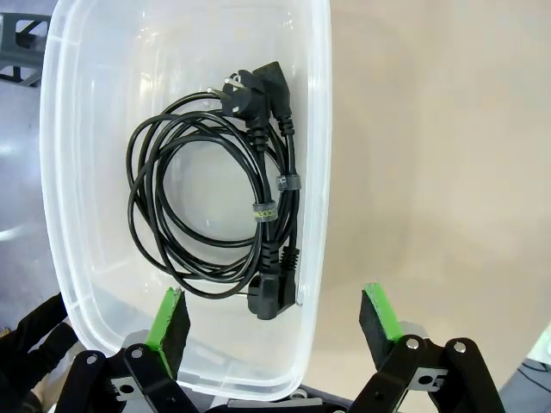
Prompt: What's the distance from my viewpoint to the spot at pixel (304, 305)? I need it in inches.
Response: 7.7 inches, roughly.

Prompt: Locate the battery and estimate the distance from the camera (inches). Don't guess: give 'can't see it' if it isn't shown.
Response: can't see it

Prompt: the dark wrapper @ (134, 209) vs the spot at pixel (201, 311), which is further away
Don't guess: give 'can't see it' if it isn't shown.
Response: can't see it

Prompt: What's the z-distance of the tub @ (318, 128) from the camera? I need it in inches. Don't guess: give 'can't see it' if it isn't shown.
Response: Its depth is about 6.6 inches.

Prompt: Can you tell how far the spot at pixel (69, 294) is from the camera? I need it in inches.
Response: The depth is 8.8 inches.

